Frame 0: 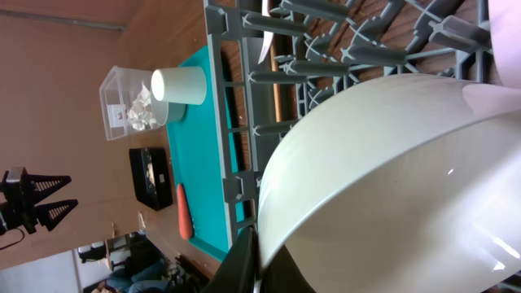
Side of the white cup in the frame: left.
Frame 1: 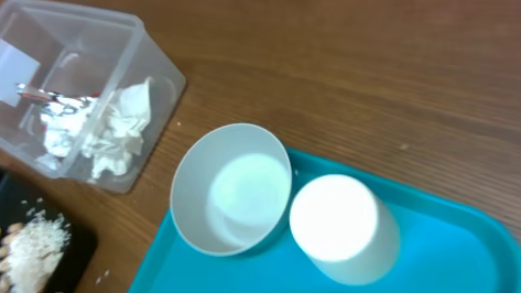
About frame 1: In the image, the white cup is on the right.
